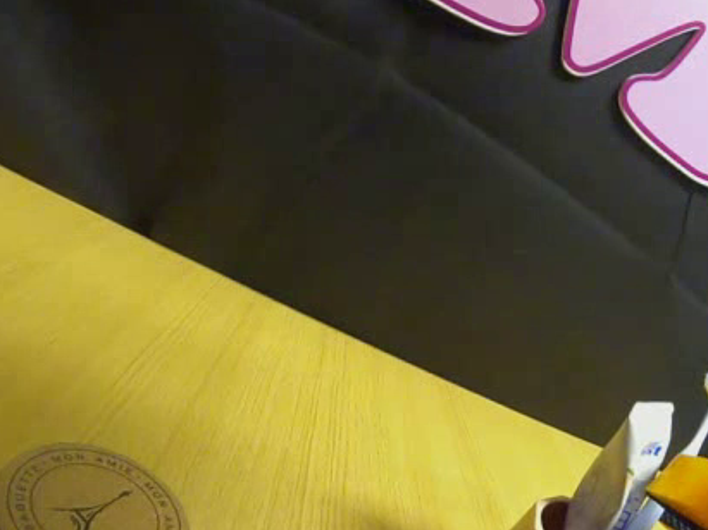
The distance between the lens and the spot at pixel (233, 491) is two hundred seventy-two millimetres.
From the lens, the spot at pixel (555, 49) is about three hundred ninety-eight millimetres away.
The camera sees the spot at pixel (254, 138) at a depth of four hundred fifty-six millimetres.
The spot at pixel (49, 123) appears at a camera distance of four hundred sixty millimetres.
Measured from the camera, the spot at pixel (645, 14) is three hundred seventy-two millimetres away.
